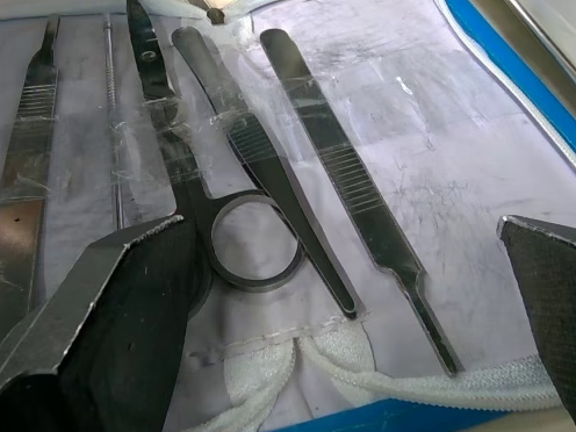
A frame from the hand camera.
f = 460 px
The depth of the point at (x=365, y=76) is 14 centimetres.
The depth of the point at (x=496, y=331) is 9 centimetres.
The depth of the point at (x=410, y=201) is 11 centimetres.
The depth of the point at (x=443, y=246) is 10 centimetres.
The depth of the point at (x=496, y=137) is 12 centimetres.
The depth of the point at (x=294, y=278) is 10 centimetres.
